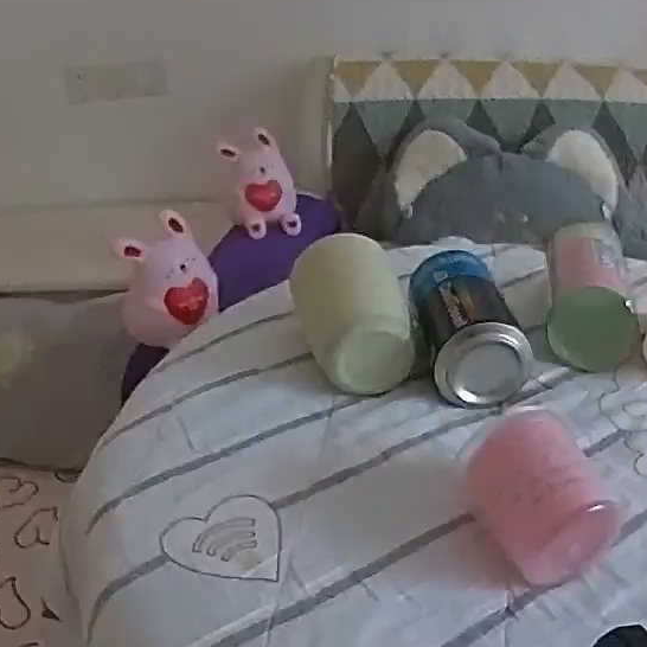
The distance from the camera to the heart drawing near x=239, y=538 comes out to 37.9 centimetres.
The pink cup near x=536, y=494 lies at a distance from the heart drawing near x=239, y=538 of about 15.3 centimetres.
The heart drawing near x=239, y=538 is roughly 6.3 centimetres across.
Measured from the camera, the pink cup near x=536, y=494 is 32.0 centimetres away.
